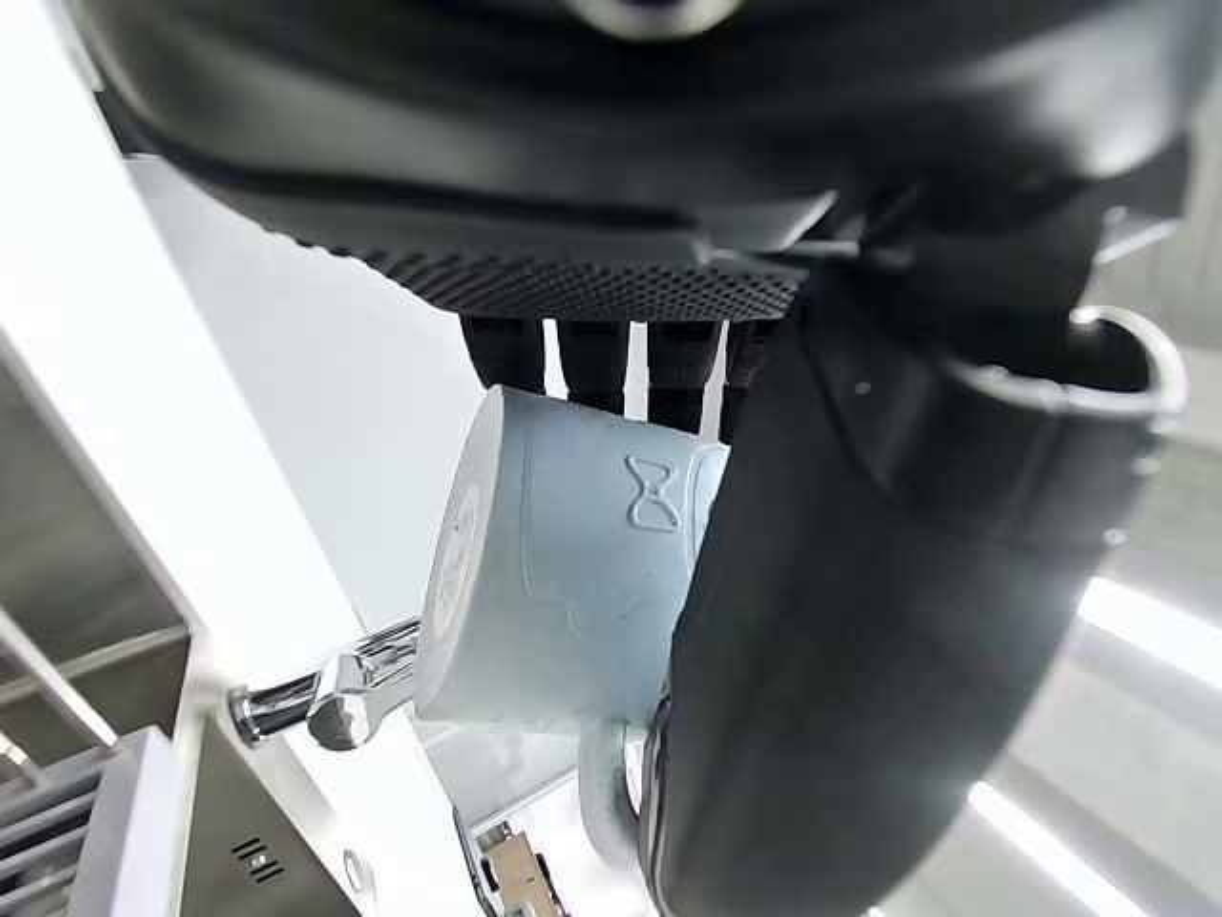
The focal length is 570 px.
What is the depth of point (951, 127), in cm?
4.3
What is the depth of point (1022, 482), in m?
0.046
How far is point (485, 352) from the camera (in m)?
0.122
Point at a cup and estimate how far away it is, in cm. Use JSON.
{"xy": [556, 575], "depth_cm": 10.2}
